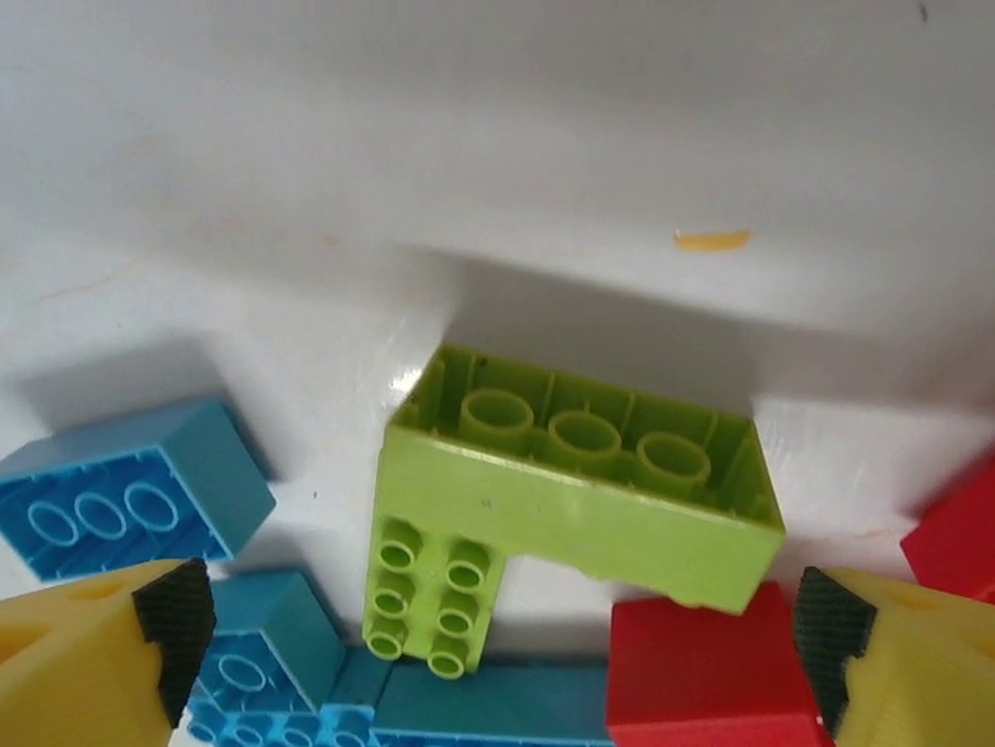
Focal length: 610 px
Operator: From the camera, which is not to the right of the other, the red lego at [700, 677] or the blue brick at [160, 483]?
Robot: the blue brick
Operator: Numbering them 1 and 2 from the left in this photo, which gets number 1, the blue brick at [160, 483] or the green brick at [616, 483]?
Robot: the blue brick
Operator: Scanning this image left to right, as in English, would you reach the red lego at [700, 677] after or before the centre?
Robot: after
